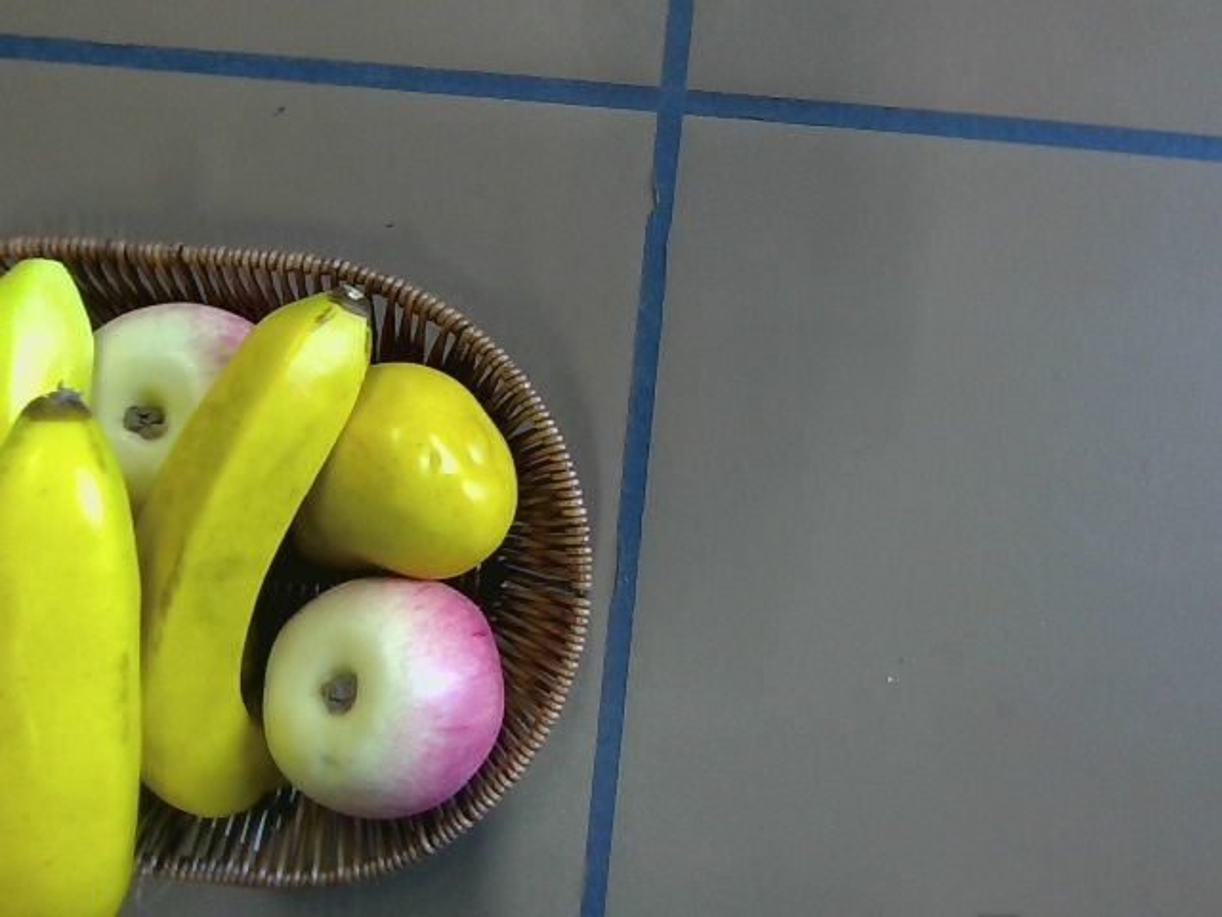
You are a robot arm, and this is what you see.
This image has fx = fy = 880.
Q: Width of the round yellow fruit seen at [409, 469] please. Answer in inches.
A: 2.5in
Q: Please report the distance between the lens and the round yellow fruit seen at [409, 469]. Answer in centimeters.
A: 28.2cm
